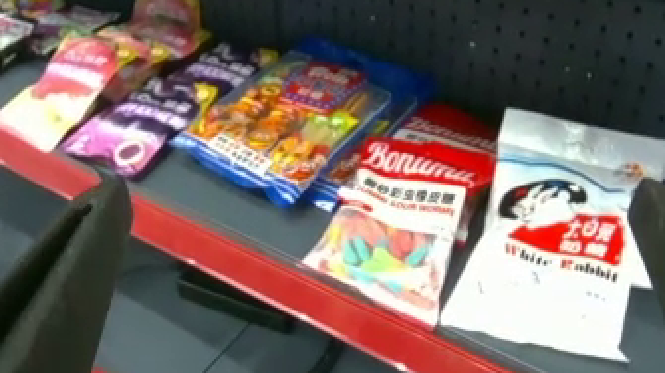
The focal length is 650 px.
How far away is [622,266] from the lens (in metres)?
0.505

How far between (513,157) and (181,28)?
1.614 feet

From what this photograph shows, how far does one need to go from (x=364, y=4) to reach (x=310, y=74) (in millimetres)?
97

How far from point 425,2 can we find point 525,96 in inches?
5.56

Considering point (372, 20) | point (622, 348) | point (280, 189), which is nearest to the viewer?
point (622, 348)

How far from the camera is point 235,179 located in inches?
24.62

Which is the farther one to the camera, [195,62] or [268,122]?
[195,62]

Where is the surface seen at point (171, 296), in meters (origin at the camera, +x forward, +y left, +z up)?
(1.054, 0.258, -0.180)

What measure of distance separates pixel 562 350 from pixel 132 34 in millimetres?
640

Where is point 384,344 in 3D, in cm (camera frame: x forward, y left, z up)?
(52.9, -4.3, -13.0)

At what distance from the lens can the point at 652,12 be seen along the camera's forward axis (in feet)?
1.892

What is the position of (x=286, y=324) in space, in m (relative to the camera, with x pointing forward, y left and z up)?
(0.986, 0.067, -0.211)

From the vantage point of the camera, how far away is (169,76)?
30.94 inches

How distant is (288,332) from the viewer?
0.992m

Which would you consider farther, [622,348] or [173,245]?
[173,245]

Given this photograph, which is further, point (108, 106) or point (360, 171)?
point (108, 106)

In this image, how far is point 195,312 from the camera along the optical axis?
1029mm

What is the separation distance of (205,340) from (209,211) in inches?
17.15

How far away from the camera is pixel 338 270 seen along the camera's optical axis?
547 mm

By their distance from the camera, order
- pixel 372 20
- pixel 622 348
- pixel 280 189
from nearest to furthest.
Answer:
pixel 622 348 → pixel 280 189 → pixel 372 20

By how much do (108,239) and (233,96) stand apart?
610mm

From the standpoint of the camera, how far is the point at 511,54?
26.46 inches

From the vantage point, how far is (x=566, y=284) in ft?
1.647
